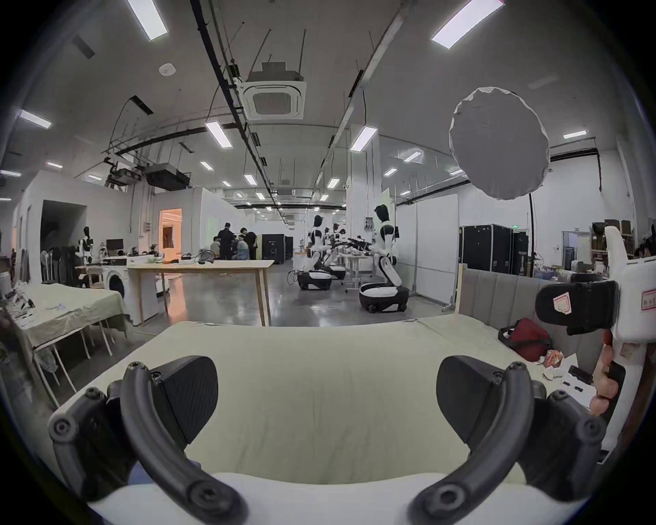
Q: How far apart, point to point, are point 439,125 and point 171,183? In metres, please. Tell me briefly.
A: Measured point to point, point 439,125 and point 171,183 are 9.16 m apart.
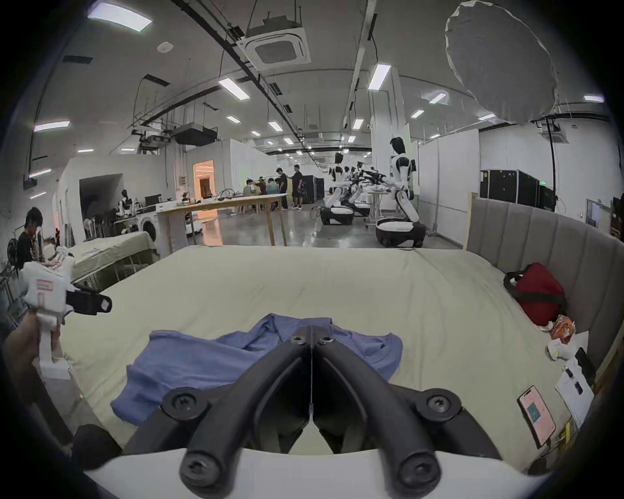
Q: How far apart, point to point, are point 198,306 and point 402,133? In metres, please. Tell me briefly.
A: Measured point to point, point 198,306 and point 402,133 are 4.00 m apart.
